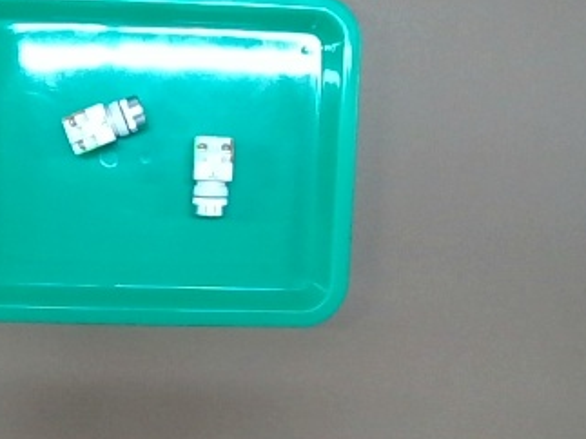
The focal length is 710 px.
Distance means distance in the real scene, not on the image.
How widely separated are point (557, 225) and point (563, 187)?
3.3 centimetres

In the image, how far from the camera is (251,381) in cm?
60.4

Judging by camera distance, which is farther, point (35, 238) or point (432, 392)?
point (432, 392)

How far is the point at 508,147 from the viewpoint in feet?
2.060

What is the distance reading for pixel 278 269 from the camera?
23.59 inches

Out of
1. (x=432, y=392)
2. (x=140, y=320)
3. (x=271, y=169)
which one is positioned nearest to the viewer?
(x=140, y=320)

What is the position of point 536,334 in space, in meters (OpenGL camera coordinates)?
(0.209, -0.101, -0.651)

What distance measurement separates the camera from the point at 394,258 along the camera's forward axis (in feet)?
2.030

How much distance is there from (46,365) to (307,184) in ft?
0.878

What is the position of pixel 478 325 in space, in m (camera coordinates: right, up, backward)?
(0.158, -0.093, -0.639)

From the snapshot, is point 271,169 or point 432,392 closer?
point 271,169

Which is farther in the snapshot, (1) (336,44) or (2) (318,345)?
(2) (318,345)

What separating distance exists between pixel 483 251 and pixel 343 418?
188 mm

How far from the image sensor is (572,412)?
2.183 feet

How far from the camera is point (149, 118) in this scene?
0.565 metres

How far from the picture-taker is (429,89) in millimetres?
609

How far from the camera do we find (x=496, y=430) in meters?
0.653

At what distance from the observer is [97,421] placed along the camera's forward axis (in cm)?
58.1

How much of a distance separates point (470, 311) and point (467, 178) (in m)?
0.115

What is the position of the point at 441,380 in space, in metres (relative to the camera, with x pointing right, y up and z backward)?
(0.127, -0.141, -0.638)

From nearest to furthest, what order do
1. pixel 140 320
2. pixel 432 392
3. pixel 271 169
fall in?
pixel 140 320
pixel 271 169
pixel 432 392

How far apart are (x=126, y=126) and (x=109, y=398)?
23.2cm

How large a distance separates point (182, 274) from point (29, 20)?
0.240 m
